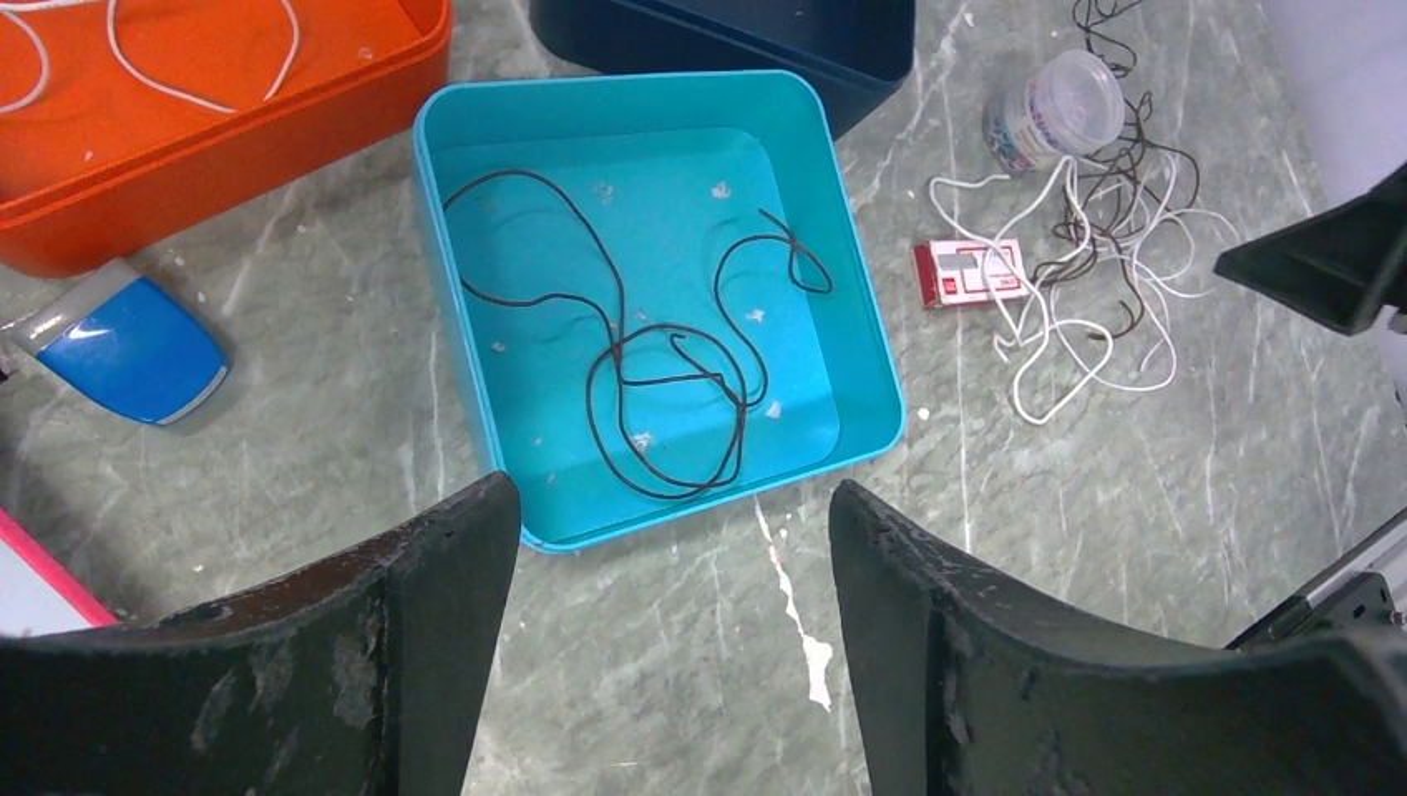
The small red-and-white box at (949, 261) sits 40.8 cm from the camera.
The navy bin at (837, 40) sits 41.4 cm from the camera.
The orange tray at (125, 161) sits 22.5 cm from the camera.
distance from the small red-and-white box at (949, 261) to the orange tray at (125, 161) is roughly 37.3 cm
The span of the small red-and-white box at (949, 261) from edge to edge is 3.5 cm.
